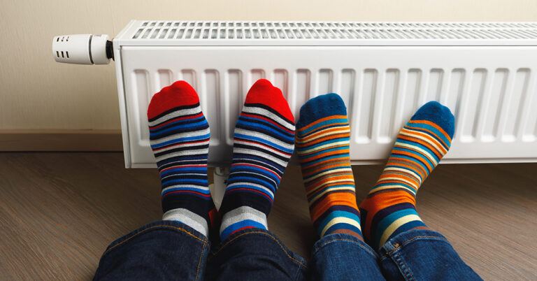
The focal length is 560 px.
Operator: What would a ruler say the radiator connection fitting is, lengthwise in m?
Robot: 0.096
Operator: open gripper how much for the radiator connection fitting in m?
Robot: 0.047
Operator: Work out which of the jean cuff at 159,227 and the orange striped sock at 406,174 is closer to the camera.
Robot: jean cuff
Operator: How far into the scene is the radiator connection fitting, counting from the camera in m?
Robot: 0.890
